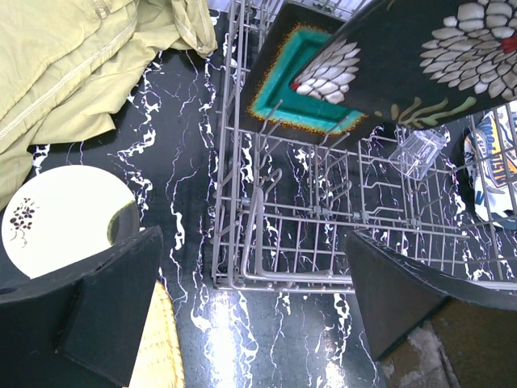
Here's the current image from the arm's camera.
1. In this wrist camera shot, should the cream round plate located at (x=73, y=210) be moved to the right or to the left to line up with the gripper? Answer in JSON.
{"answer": "right"}
2. Which 3D move takes the rack located at (x=292, y=197) to the cream round plate located at (x=73, y=210), stated as camera left/right, up/down and forward/back distances? Answer in centimetres. Count right and up and forward as positive. Answer in JSON.
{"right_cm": -29.2, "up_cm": -1.6, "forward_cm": -11.3}
